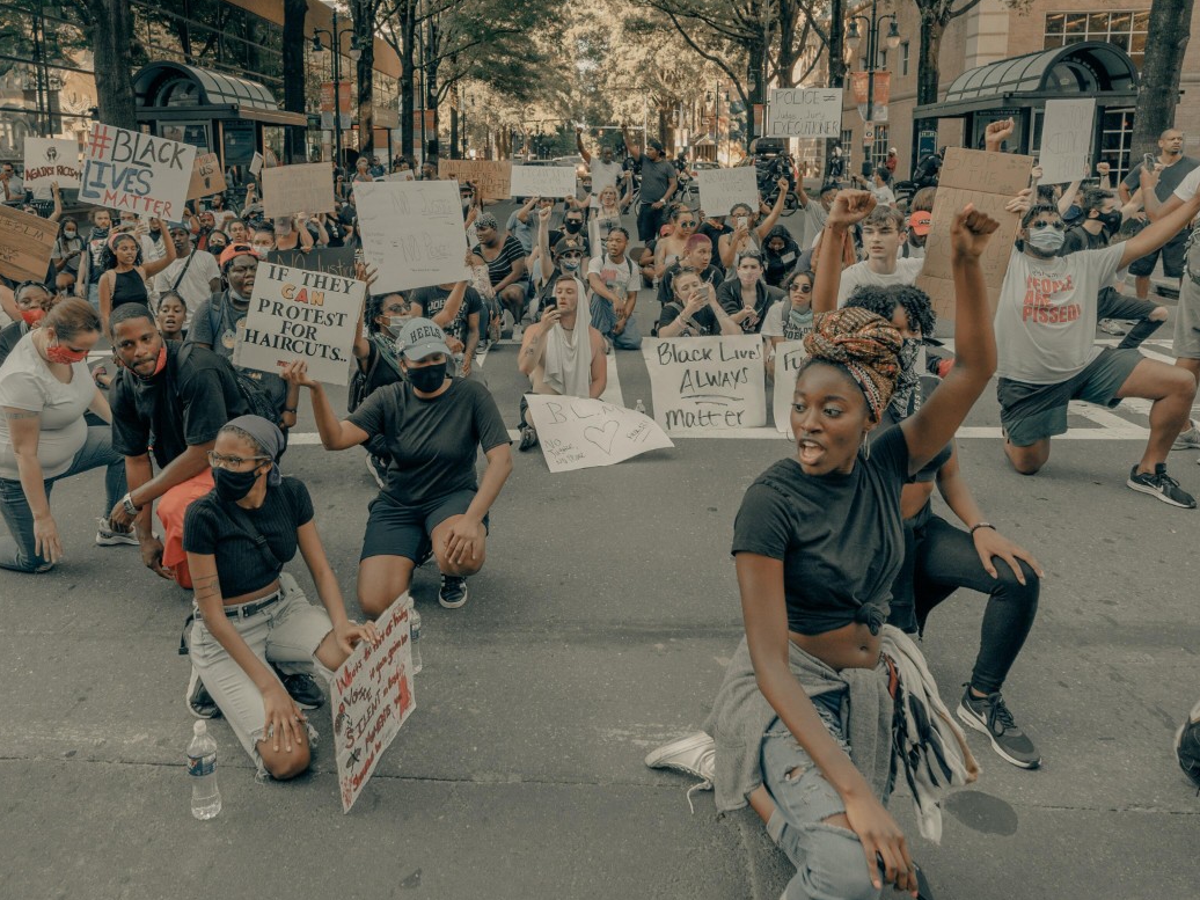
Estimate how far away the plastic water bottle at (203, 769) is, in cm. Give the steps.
Opposite edges: (199, 719), (207, 819)
Actual size ≈ 31.6 cm
Size in pixels = √((207 − 199)² + (819 − 719)²) = 100 px
Focal length ≈ 1180 px
Distance from the camera = focal length × actual size ÷ size in pixels = 1180 × 31.6 ÷ 100 = 372.9 cm
